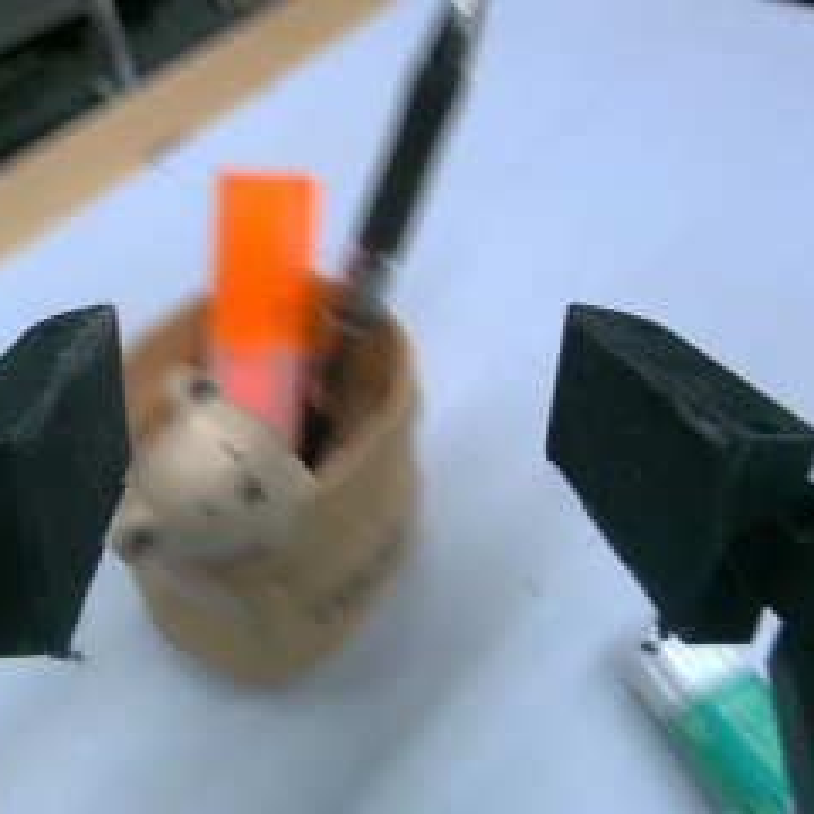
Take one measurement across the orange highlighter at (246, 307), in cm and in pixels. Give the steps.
Actual span ≈ 2.3 cm
Endpoints: (212, 306), (310, 311)
Span in the image = √((310 - 212)² + (311 - 306)²) = 98 px
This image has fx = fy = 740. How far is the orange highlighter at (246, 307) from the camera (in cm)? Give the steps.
Depth = focal length · actual span / span in the image = 740 · 2.3 / 98 = 17.4 cm
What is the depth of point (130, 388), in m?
0.178
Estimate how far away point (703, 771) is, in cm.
16.2
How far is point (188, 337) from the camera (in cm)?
18.7
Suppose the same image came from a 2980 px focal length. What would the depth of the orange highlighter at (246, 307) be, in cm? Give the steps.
Depth = focal length · actual span / span in the image = 2980 · 2.3 / 98 = 69.9 cm
